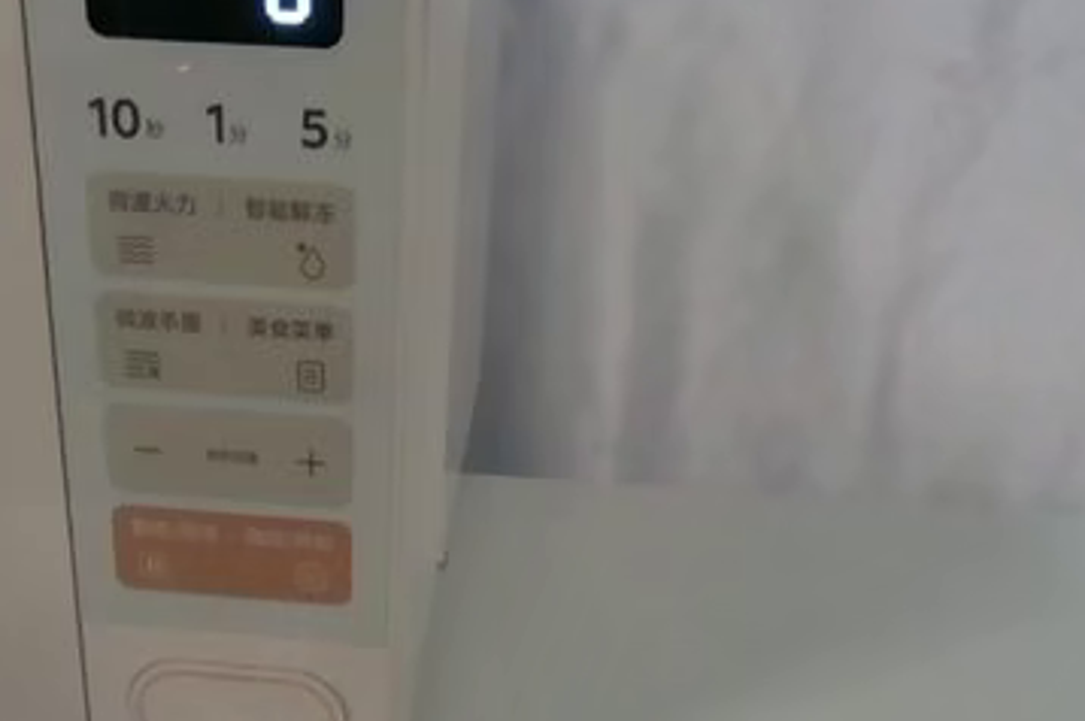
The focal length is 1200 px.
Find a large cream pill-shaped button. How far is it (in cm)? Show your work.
Location: (256, 713)
Edges: (130, 705), (345, 719)
Apparent size = sqrt((345 - 130)^2 + (719 - 705)^2) = 215 px
True size ≈ 5.6 cm
Depth = focal length * true size / apparent size = 1200 * 5.6 / 215 = 31.3 cm
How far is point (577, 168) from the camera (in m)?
0.577
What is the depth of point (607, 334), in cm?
61.0
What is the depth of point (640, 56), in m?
0.552
